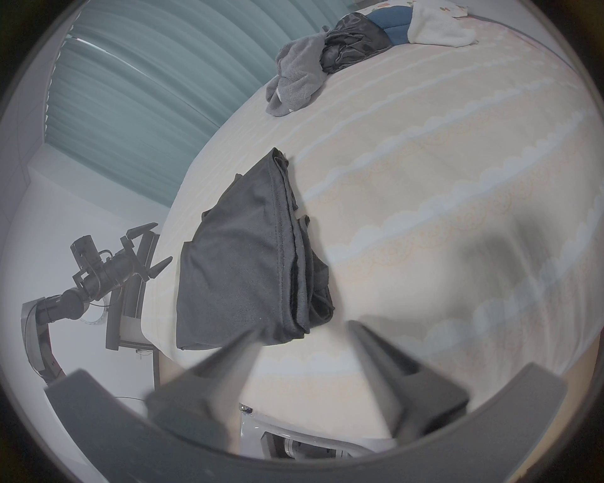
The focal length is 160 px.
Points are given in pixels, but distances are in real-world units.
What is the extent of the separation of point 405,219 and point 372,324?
74 mm

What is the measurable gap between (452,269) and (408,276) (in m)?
0.027

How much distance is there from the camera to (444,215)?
8.6 centimetres

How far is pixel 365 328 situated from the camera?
0.093m

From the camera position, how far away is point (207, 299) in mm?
216

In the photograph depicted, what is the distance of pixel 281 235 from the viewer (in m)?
0.143

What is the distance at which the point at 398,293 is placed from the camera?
0.295 ft

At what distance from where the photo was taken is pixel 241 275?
18.8 centimetres

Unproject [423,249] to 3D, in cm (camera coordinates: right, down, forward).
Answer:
(7.7, 0.4, 8.9)

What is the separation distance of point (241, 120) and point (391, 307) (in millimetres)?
819

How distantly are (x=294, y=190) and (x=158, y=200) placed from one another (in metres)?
2.792

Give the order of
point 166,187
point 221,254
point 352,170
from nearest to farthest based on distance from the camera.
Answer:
point 352,170 < point 221,254 < point 166,187

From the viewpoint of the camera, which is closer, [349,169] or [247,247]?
[349,169]

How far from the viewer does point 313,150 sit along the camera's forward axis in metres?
0.191

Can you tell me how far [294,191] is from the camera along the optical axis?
18.3 cm

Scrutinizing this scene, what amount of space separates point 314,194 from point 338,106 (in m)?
0.164

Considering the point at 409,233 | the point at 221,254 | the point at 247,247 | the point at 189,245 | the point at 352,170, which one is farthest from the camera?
the point at 189,245

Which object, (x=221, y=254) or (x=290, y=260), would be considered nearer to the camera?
(x=290, y=260)

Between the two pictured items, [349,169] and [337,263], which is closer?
[337,263]

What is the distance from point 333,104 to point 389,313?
283mm

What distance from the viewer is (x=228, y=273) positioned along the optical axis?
0.205m

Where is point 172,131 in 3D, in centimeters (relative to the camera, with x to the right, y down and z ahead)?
(-129.9, -110.5, 116.5)

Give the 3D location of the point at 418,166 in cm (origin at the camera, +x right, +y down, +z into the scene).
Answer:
(9.3, -6.1, 10.6)
